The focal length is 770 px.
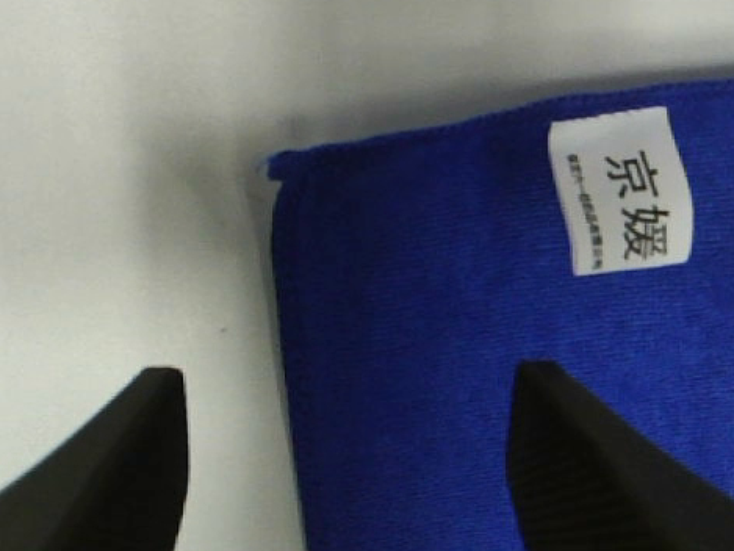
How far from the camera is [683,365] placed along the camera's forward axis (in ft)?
0.664

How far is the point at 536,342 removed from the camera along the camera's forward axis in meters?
0.195

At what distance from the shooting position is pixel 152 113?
0.169m

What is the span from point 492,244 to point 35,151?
107 millimetres

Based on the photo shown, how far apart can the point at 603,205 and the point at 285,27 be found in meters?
0.082

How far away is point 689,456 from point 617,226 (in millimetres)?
71

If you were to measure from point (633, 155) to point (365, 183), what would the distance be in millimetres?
62

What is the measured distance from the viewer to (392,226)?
0.592 feet

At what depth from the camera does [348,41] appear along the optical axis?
0.169m

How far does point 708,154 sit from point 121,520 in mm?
156

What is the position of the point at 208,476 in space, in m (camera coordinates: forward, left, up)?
(0.196, 0.039, -0.050)

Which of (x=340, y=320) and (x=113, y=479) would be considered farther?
(x=340, y=320)

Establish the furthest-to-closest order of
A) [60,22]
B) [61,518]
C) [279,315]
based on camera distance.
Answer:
1. [279,315]
2. [60,22]
3. [61,518]

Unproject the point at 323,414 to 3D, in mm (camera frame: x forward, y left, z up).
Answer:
(192, 11, -34)

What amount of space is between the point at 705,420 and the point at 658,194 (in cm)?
6.5

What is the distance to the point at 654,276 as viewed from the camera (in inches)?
7.59

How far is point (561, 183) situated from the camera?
0.179 meters

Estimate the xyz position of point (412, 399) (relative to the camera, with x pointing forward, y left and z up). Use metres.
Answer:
(0.195, -0.011, -0.031)

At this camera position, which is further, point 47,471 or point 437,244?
point 437,244

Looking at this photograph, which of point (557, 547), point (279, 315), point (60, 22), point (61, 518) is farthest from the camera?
point (279, 315)

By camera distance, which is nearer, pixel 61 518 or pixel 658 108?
pixel 61 518

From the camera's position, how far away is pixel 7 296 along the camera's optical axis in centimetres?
17.7

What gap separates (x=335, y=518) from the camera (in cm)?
20.2
